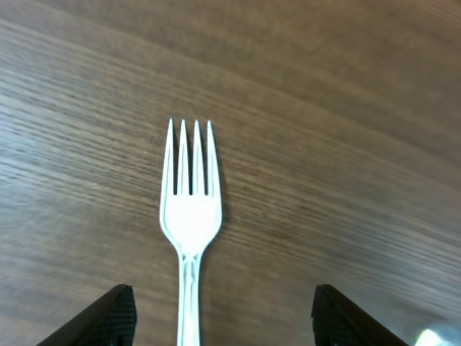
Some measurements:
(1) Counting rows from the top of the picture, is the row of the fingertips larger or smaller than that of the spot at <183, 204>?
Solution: Larger
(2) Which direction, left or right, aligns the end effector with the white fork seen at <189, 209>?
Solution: Left
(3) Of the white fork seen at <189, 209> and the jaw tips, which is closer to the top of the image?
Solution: The white fork seen at <189, 209>
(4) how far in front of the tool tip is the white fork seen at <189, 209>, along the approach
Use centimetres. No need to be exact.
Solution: 6 cm
